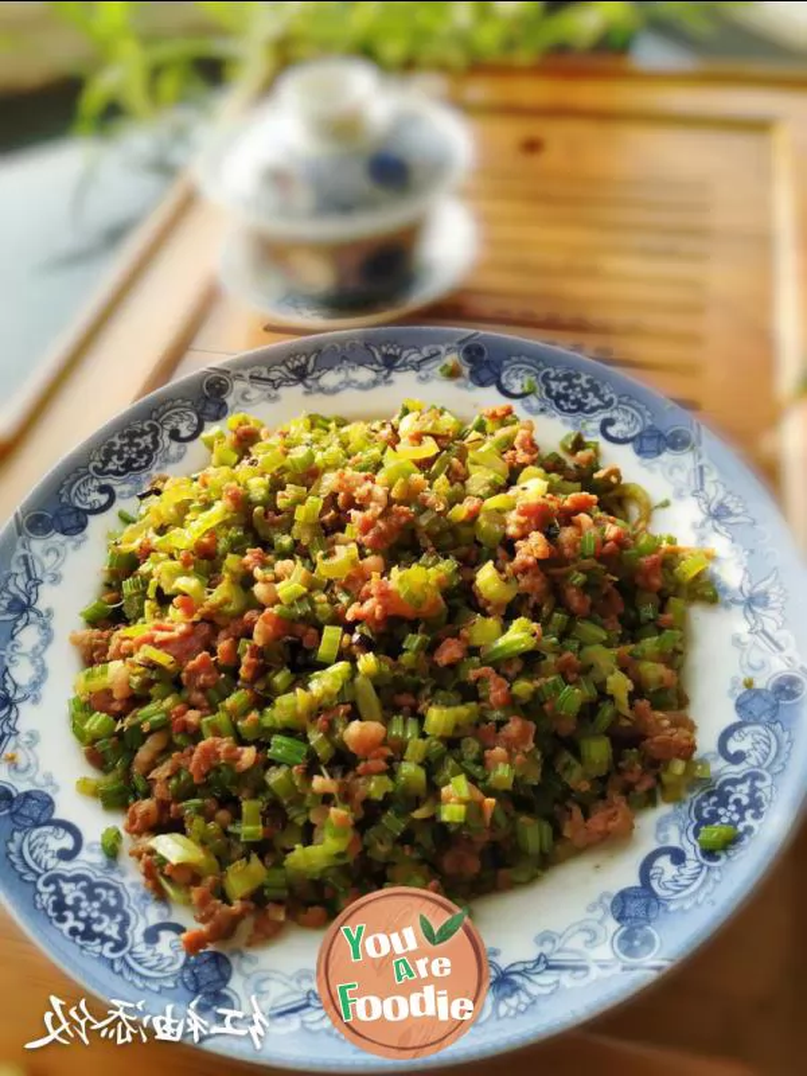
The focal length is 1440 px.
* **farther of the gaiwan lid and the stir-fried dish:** the gaiwan lid
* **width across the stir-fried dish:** 176 mm
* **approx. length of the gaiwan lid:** 105 mm
